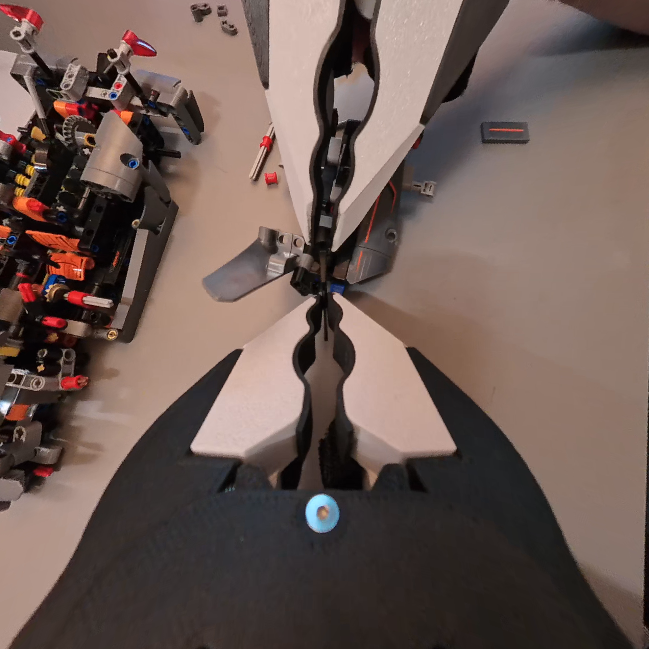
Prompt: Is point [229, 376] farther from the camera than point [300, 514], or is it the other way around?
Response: point [229, 376]

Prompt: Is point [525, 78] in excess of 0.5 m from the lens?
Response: nope

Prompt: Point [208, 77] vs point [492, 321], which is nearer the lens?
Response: point [492, 321]

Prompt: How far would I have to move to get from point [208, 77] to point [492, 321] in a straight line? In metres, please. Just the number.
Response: 0.285

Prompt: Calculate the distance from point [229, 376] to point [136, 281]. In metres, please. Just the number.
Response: 0.130

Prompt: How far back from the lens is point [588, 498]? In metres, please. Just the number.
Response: 0.147

